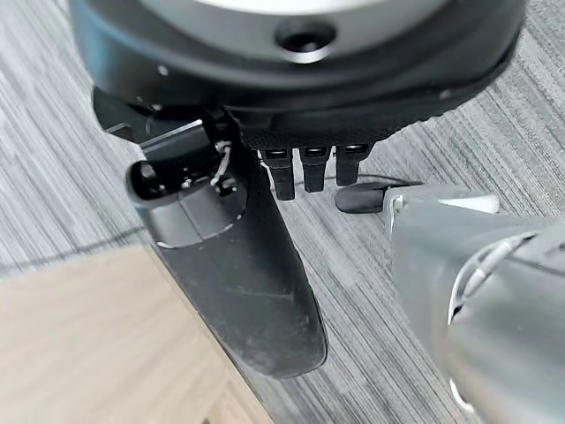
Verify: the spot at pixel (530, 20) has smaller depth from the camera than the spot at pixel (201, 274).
No.
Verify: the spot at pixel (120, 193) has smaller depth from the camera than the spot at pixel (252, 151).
No.
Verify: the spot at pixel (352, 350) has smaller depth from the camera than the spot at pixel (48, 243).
Yes.
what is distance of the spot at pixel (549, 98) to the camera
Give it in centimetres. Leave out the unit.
48.3
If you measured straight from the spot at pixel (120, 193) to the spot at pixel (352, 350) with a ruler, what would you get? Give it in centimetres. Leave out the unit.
68.7
